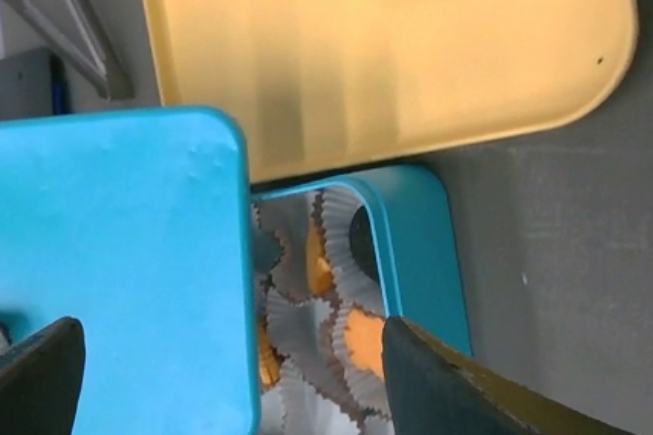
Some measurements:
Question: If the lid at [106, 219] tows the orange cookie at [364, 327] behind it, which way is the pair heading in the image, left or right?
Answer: left

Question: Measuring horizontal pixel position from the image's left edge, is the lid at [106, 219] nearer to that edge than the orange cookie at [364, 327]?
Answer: yes

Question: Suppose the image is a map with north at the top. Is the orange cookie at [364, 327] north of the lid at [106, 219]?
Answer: no

